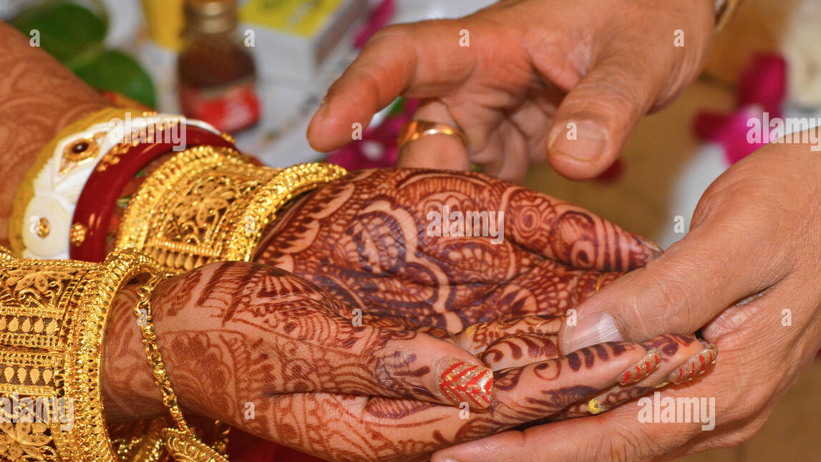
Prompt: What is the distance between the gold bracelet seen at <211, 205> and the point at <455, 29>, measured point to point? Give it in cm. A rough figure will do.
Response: 11

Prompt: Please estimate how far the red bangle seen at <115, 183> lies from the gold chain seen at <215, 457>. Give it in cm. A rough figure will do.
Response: 10

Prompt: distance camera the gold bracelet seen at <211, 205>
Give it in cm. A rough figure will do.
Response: 45

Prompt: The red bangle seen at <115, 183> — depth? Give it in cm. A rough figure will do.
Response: 44

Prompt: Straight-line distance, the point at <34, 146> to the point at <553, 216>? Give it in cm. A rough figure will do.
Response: 18

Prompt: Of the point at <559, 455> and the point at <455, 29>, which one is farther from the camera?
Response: point at <455, 29>

